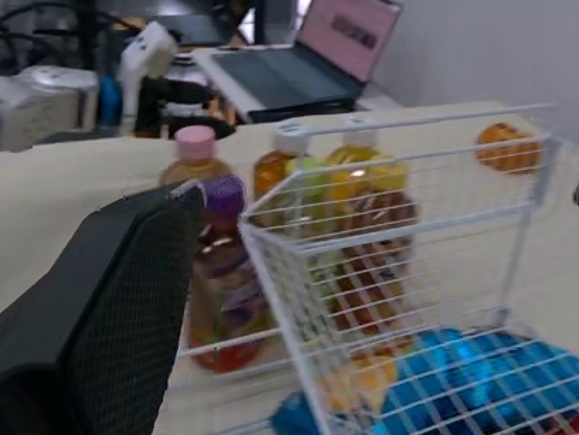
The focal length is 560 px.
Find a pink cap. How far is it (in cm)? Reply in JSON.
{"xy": [194, 139], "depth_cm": 41.5}
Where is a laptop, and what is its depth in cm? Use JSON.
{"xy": [347, 26], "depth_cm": 129.3}
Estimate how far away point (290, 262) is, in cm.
31.1
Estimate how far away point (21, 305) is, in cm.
6.1
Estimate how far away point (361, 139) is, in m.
0.466
